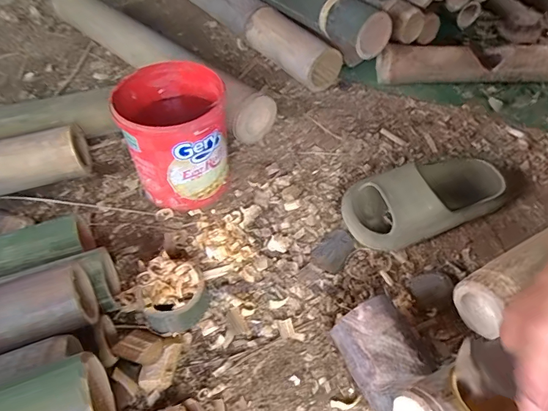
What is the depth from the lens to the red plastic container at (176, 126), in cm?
58.1
